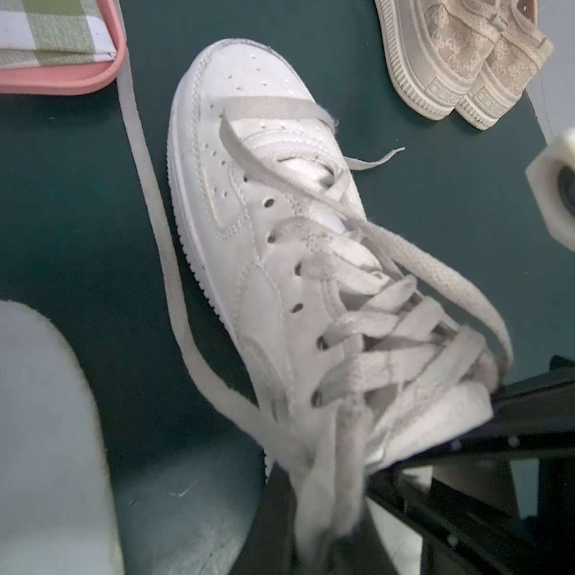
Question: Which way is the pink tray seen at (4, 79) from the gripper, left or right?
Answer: left

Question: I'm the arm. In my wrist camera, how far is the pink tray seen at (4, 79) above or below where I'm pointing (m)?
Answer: up by 0.099 meters

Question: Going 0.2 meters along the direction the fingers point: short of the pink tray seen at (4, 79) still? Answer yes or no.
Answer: no

